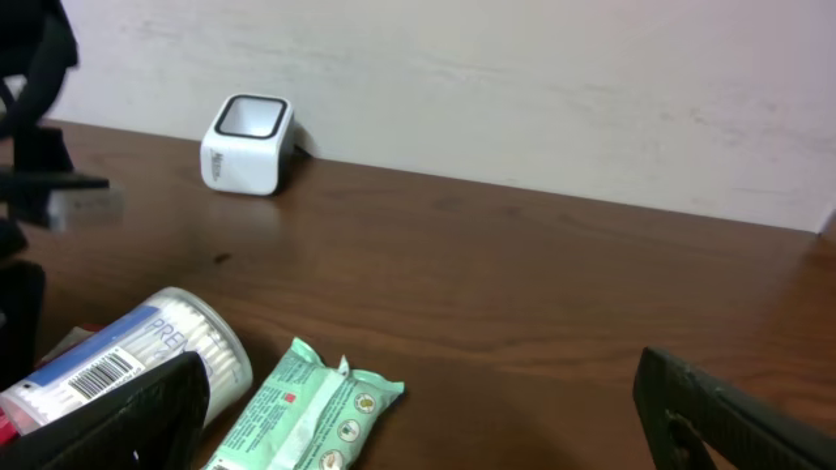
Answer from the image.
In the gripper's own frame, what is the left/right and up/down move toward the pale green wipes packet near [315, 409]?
5.6 centimeters left and 11.6 centimeters down
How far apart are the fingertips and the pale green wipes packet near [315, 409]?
16.4 centimeters
